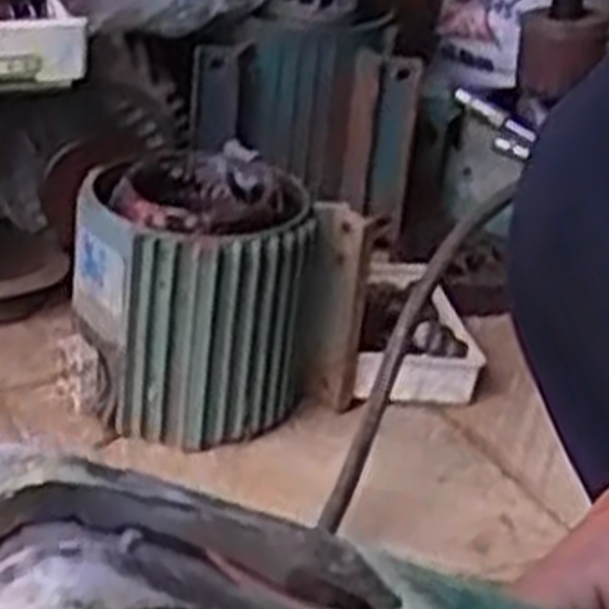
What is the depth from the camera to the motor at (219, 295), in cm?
92.7
